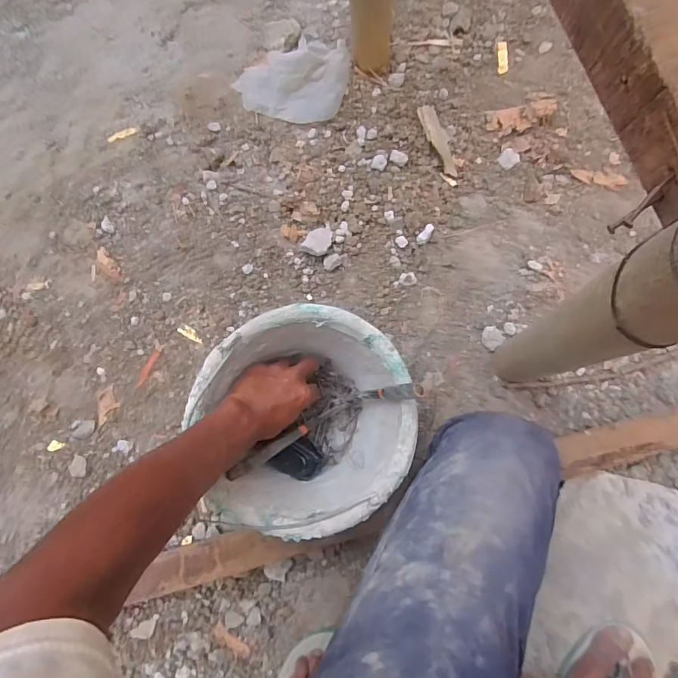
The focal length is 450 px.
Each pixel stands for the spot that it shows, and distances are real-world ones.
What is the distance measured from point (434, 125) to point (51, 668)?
76.2 cm

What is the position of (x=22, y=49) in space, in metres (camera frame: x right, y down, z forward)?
(-0.558, -0.510, 0.800)

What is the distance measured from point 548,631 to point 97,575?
23.34 inches

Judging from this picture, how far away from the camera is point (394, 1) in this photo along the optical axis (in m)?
0.766

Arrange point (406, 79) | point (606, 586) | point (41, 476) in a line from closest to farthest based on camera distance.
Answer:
1. point (606, 586)
2. point (41, 476)
3. point (406, 79)

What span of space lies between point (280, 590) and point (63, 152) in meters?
0.763

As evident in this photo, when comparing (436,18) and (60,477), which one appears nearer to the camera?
(60,477)

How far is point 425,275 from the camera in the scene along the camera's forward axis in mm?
696

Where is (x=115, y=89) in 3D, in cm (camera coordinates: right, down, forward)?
(-37.4, -41.7, 76.0)

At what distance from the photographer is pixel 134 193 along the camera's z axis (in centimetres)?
73.4

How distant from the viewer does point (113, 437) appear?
683 millimetres

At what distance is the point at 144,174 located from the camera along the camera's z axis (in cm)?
73.8

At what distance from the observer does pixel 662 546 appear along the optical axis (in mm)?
594

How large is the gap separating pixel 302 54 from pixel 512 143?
0.366 m

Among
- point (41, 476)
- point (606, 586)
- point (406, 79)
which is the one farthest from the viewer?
point (406, 79)

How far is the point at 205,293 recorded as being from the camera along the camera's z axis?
0.707 m

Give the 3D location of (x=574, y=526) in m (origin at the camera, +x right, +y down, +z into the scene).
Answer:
(0.322, 0.256, 0.620)

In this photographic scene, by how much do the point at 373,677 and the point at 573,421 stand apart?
443mm

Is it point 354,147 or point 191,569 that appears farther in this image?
point 354,147

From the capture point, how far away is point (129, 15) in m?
0.783

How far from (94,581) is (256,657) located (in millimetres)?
445

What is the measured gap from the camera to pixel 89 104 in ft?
2.492
